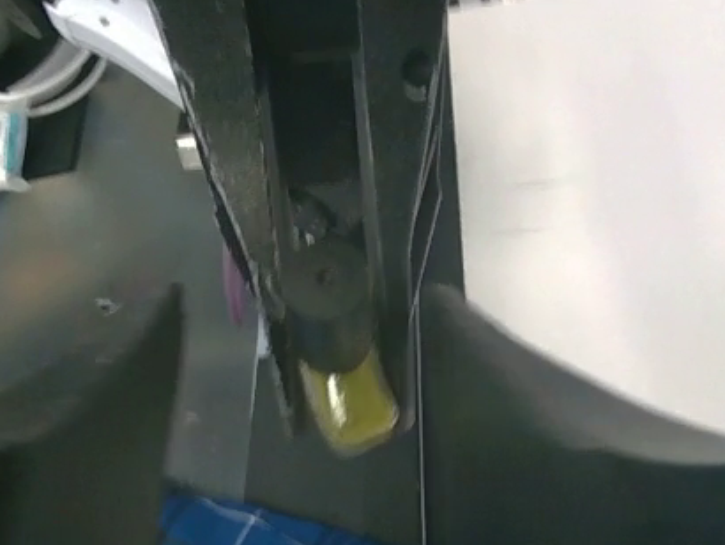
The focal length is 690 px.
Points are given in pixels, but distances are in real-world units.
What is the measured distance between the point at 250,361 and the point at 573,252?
0.262m

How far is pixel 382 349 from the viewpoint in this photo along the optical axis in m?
0.153

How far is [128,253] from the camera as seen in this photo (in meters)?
0.626

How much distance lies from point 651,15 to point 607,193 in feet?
0.596

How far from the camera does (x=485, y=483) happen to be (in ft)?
0.339

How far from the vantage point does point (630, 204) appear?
0.530m

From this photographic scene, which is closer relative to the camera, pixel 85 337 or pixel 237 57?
pixel 237 57

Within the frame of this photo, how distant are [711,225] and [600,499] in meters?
0.500

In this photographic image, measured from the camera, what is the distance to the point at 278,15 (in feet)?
0.525

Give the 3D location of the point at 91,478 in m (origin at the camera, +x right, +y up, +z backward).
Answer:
(-0.034, -0.025, -0.084)

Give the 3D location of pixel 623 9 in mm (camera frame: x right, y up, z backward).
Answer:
(228, 230, -604)

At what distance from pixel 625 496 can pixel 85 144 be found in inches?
28.68

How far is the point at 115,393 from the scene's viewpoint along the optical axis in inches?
3.72

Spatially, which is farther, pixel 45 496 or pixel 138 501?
pixel 138 501

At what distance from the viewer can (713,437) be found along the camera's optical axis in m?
0.080

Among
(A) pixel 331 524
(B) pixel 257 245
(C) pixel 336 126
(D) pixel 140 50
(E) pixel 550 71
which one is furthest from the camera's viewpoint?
(E) pixel 550 71

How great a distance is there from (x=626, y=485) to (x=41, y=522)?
0.055 m

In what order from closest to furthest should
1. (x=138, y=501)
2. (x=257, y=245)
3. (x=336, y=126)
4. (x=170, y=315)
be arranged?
1. (x=138, y=501)
2. (x=170, y=315)
3. (x=257, y=245)
4. (x=336, y=126)

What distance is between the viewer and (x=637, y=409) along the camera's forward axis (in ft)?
0.295

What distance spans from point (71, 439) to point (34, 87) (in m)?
0.702

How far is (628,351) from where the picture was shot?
1.598 ft

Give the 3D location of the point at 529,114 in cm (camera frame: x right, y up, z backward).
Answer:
(14.0, 13.4, -58.5)

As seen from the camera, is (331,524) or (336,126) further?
(331,524)
